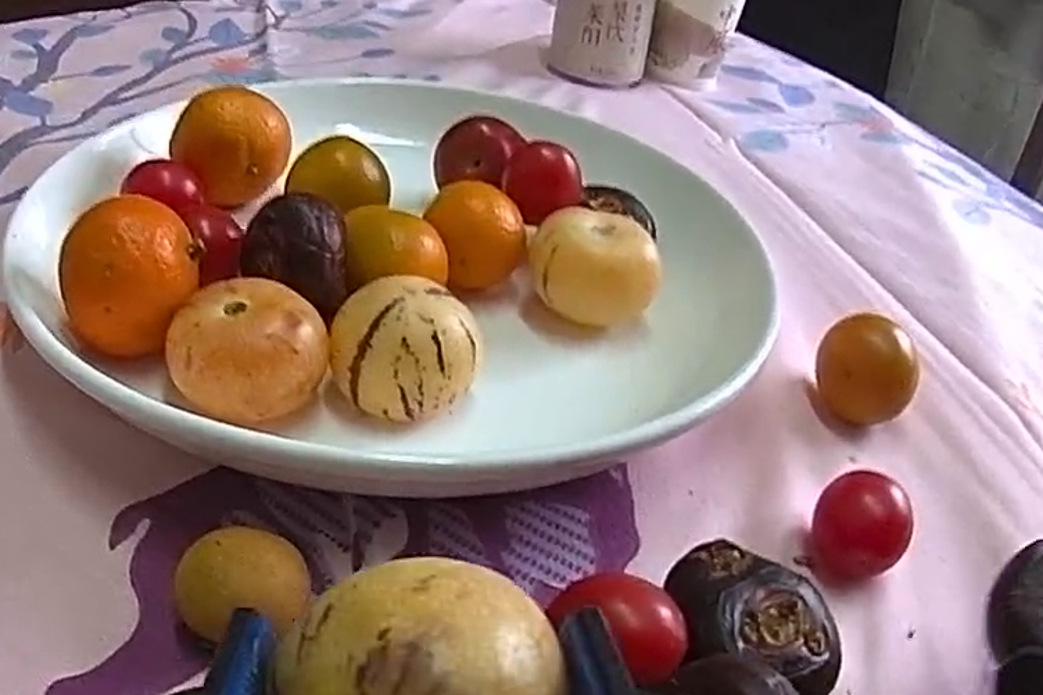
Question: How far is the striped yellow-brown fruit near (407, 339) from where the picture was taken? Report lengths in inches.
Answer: 8.5

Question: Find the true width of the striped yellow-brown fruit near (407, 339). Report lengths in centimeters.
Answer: 3.9

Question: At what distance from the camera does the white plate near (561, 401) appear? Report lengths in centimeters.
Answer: 24.7

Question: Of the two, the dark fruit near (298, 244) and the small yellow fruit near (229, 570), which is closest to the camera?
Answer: small yellow fruit

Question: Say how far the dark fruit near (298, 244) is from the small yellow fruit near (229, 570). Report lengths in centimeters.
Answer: 10.3

